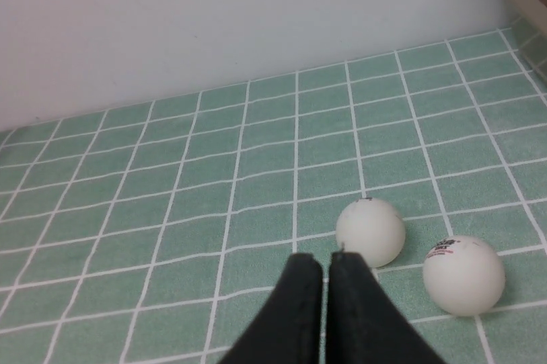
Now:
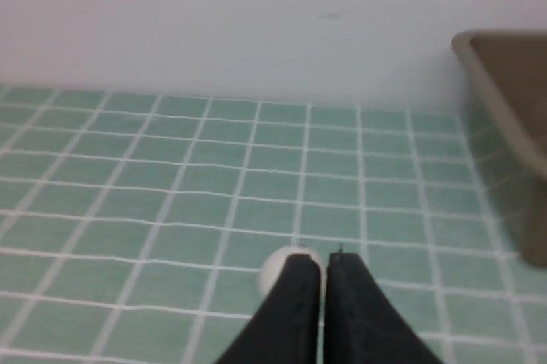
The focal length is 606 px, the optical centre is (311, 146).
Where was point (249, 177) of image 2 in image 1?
[304, 147]
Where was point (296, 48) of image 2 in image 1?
[317, 7]
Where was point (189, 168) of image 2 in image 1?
[244, 154]
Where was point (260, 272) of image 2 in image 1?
[335, 234]
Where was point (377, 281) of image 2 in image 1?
[458, 213]
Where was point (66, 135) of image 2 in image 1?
[124, 152]
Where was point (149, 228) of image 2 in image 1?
[222, 219]
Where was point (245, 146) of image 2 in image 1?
[293, 118]
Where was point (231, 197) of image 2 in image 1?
[291, 170]
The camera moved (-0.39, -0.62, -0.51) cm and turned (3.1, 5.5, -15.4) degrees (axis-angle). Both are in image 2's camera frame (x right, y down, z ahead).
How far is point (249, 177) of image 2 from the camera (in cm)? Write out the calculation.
Match in image 1: (304, 147)
Lens distortion: small
With the camera's turn undone = (304, 147) rotated by (-3.1, -5.5, 15.4) degrees = (242, 170)
Parallax in x = 242 − 249 = -7 px, too small to triangulate
Depth ≈ 45.5 cm
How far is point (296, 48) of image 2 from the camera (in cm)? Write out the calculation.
Match in image 1: (317, 7)
Lens distortion: small
With the camera's turn undone = (317, 7) rotated by (-3.1, -5.5, 15.4) degrees = (292, 39)
Parallax in y = 39 − 48 = -9 px, too small to triangulate
Depth ≈ 53.8 cm
